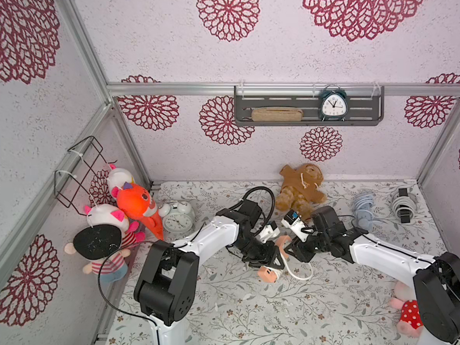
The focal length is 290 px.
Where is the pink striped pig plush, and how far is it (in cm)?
(114, 215), 85.5 cm
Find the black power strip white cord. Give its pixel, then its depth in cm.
(404, 206), 106.2 cm
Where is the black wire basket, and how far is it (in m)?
(74, 184), 0.769 m
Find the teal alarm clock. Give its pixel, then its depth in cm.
(333, 105), 91.5 cm
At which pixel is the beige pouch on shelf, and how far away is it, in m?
(258, 114), 0.902 m
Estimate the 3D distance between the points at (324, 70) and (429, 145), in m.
0.55
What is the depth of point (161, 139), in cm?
111.5
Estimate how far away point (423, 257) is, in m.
0.53
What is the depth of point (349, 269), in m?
0.98
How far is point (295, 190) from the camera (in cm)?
109.5
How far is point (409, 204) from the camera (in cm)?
106.9
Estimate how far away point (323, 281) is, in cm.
95.3
